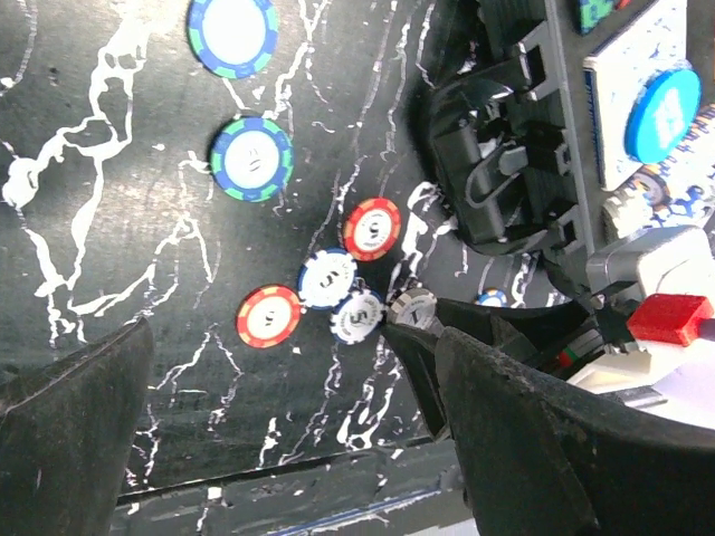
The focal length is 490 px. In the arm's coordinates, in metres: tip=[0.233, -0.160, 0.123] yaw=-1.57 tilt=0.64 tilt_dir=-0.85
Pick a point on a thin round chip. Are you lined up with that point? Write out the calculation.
Thin round chip: at (232, 25)
Where the gripper would land if lowered vertically: (184, 220)
Gap right in the image ≈ 0.029 m
Gap up in the image ≈ 0.084 m
Image right, in the arm's axes = (cos(yaw), sin(yaw)) = (cos(-1.57), sin(-1.57)) = (0.001, -1.000)
Image up, in the arm's axes = (-sin(yaw), cos(yaw)) = (1.000, 0.001)
Move = gap right × image right + gap up × image up = 0.029 × (0.001, -1.000) + 0.084 × (1.000, 0.001) = (0.084, -0.029) m
Goal = tip + move = (0.233, -0.160) + (0.084, -0.029) = (0.317, -0.189) m
Distance to move = √(0.084² + (-0.029)²) = 0.089 m
Lined up (within 0.02 m)? 0.089 ≥ 0.02, so no
